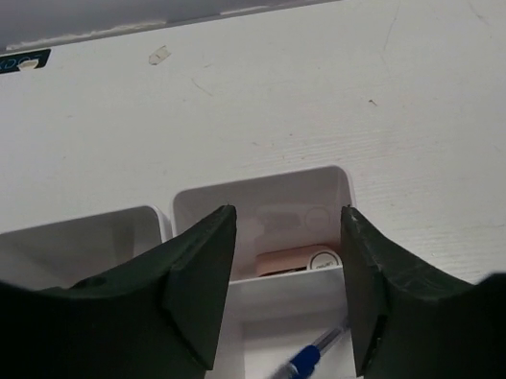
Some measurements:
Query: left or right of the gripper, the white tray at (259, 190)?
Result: That's left.
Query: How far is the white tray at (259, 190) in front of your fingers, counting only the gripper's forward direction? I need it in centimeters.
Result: About 4.1 cm.
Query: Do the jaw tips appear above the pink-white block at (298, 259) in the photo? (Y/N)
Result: Y.
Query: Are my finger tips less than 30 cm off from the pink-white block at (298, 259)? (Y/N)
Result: Y
